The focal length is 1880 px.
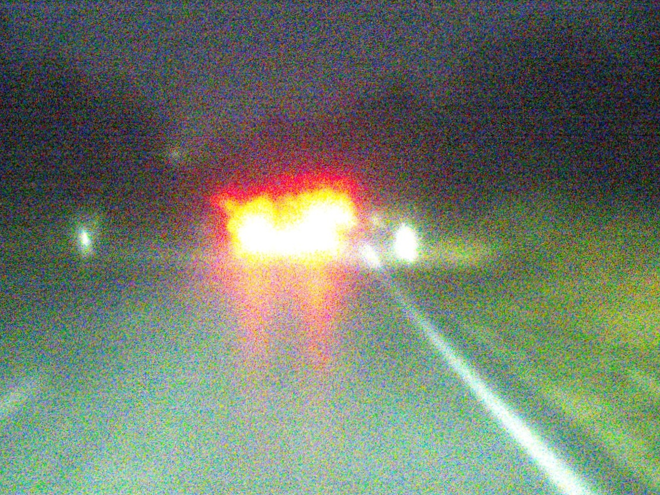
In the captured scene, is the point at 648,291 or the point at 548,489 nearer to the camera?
the point at 548,489

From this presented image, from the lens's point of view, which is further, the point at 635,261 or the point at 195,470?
the point at 635,261

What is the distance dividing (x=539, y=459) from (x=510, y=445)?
0.53m

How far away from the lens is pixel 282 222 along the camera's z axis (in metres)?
40.2

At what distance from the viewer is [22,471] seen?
1070cm

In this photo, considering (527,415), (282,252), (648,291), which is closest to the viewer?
(527,415)

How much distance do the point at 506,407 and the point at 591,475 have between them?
3918mm

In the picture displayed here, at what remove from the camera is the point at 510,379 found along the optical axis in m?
16.9

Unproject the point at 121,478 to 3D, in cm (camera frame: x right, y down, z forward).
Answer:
(-114, 126, 1027)

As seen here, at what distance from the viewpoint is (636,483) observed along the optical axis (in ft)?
33.8

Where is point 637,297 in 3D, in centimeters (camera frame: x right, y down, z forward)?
(448, 73, 2735)

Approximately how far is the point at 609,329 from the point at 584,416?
37.2 ft

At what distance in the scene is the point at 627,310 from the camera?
25.7m

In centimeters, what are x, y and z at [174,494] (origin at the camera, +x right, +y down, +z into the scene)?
(-83, 131, 998)

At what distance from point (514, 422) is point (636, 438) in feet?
5.54

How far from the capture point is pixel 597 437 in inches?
507

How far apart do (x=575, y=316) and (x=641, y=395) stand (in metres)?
11.9

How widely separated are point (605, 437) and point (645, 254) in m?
19.3

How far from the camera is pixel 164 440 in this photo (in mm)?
12189

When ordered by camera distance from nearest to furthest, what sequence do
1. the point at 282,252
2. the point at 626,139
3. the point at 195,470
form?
1. the point at 195,470
2. the point at 282,252
3. the point at 626,139

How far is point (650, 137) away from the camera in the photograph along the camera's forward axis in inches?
1528

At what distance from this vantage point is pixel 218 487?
10.2m

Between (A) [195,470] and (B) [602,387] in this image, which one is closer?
(A) [195,470]
